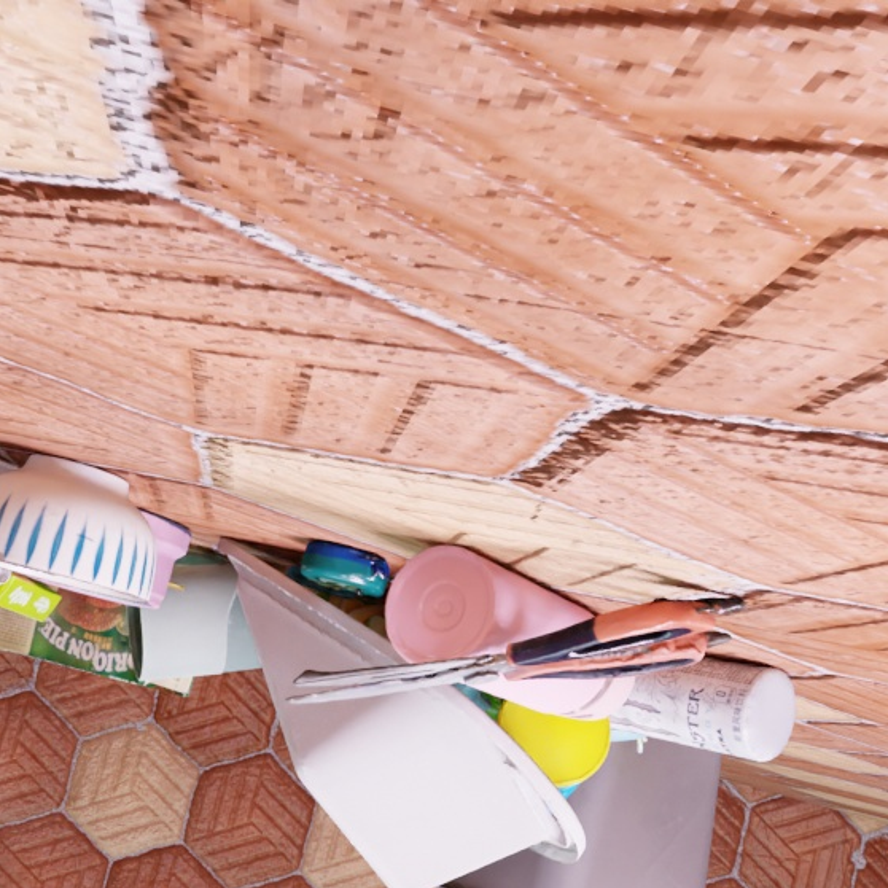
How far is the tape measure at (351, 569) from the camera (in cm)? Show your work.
Opposite edges: (301, 558), (389, 584)
Real size across the view ~ 5.5 cm
Size in the image = sqrt((389 - 301)**2 + (584 - 558)**2) = 92 px
Focal length ~ 1460 px
Distance from the camera = focal length * real size / size in the image = 1460 * 5.5 / 92 = 87.3 cm
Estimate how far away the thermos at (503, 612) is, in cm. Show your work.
Opposite edges: (389, 586), (634, 683)
Real size across the view ~ 14.8 cm
Size in the image = sqrt((634 - 389)**2 + (683 - 586)**2) = 264 px
Distance from the camera = focal length * real size / size in the image = 1460 * 14.8 / 264 = 81.8 cm
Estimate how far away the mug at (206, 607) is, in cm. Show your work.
Opposite edges: (197, 548), (197, 677)
Real size across the view ~ 9.7 cm
Size in the image = 677 - 548 = 129 px
Distance from the camera = focal length * real size / size in the image = 1460 * 9.7 / 129 = 109.8 cm
